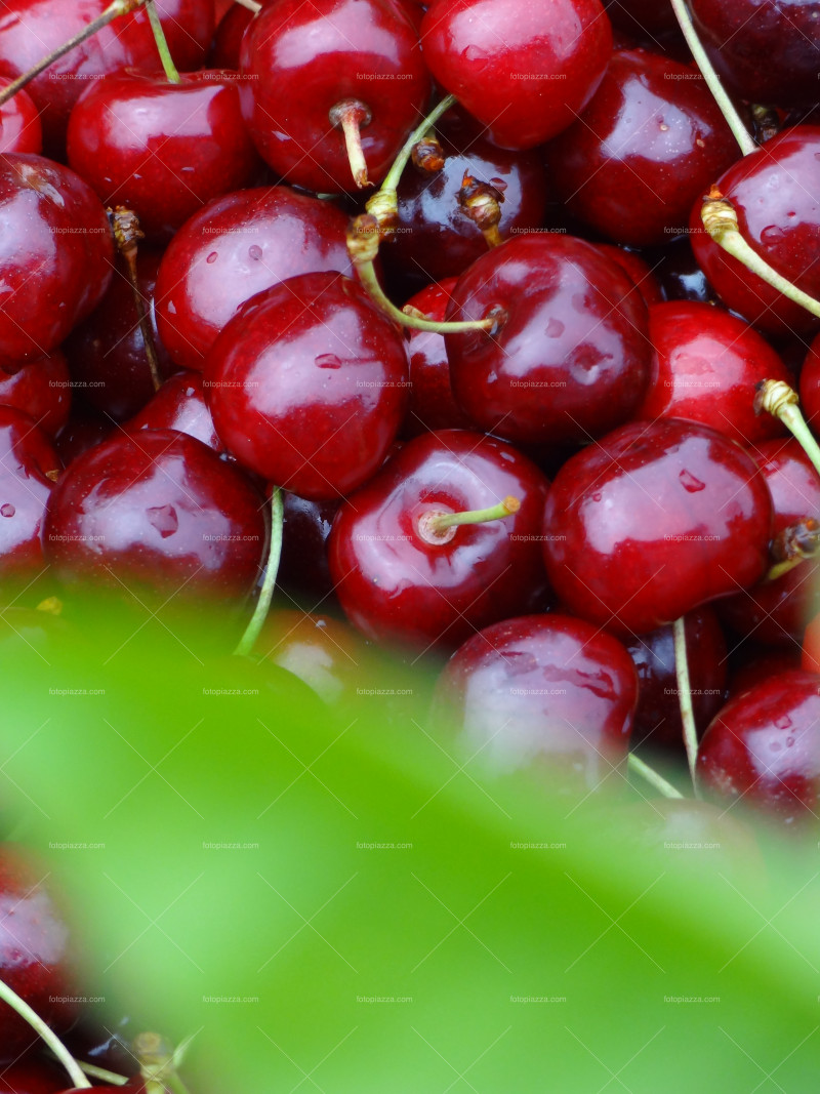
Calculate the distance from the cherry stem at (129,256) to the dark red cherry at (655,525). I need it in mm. 80 mm
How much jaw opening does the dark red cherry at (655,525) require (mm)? 25 mm
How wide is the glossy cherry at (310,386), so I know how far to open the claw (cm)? 2.3 cm
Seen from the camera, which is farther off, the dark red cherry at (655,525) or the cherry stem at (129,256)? the cherry stem
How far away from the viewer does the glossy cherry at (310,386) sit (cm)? 18.0 cm
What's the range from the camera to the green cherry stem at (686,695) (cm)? 17.8 cm
